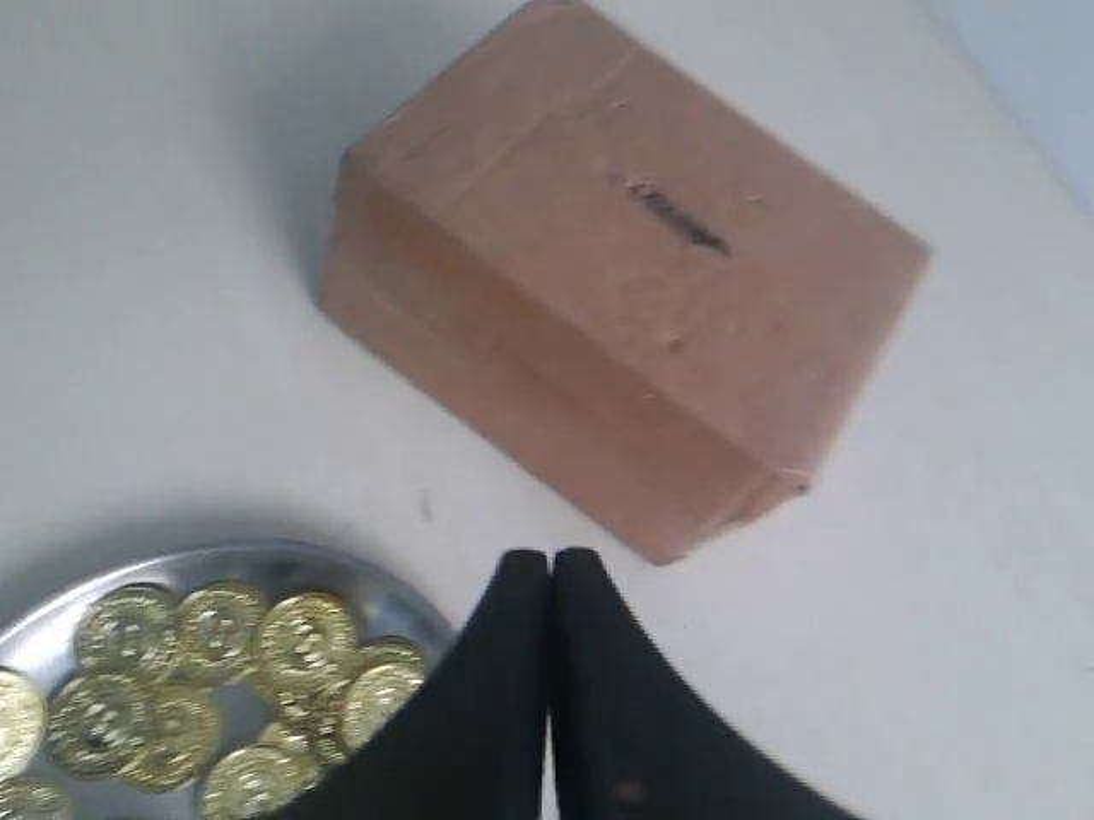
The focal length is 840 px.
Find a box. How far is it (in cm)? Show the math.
Position in the image: (616, 275)
Opposite edges: (387, 118), (835, 436)
Size in the image = sqrt((835 - 387)^2 + (436 - 118)^2) = 549 px
True size: about 18.6 cm
Depth = focal length * true size / size in the image = 840 * 18.6 / 549 = 28.5 cm
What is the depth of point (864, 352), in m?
0.303
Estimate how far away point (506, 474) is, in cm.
35.9
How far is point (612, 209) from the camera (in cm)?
30.1
